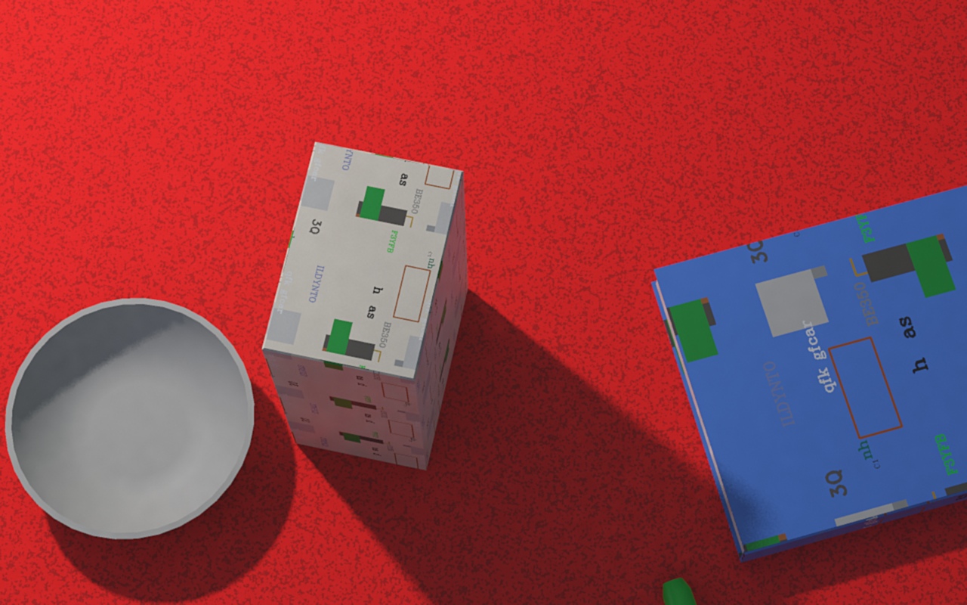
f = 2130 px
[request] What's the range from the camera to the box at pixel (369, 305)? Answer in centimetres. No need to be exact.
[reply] 91
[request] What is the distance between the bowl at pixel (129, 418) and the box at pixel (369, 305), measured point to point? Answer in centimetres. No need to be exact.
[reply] 20
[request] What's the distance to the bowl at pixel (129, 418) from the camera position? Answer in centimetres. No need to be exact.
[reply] 106
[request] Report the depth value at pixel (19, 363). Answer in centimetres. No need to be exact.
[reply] 107
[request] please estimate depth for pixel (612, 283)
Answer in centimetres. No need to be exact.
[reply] 108
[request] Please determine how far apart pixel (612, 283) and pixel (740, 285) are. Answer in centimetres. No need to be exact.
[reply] 7
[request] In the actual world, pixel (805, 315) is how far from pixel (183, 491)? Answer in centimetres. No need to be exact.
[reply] 32
